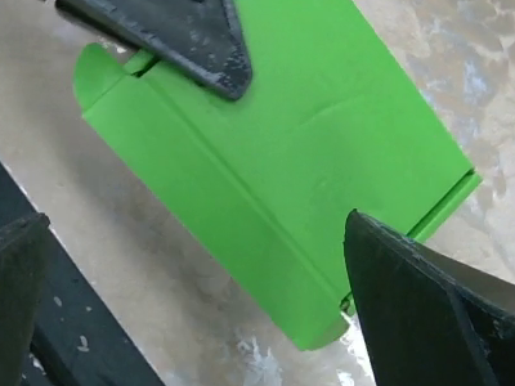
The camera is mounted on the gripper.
[INFO] the bright green paper box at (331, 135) side relative to gripper (left/right): Right.
[INFO] the bright green paper box forward separation from the gripper tips along the approach axis: 5.2 centimetres.
